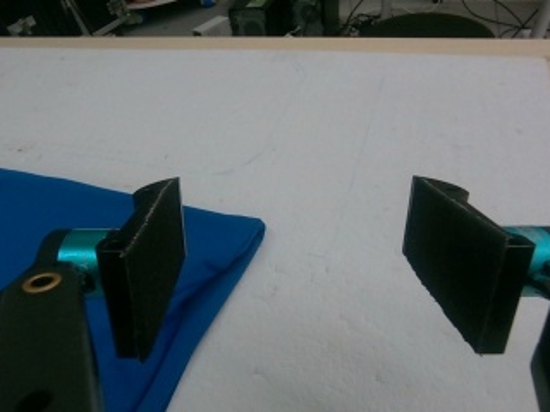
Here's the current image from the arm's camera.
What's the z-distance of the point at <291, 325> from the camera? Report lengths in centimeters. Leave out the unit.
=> 18.5
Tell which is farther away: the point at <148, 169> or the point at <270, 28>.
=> point at <270, 28>
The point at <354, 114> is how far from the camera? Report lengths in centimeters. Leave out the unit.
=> 30.4
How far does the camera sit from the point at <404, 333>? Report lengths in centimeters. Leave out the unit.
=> 17.5
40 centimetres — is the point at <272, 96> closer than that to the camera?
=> yes
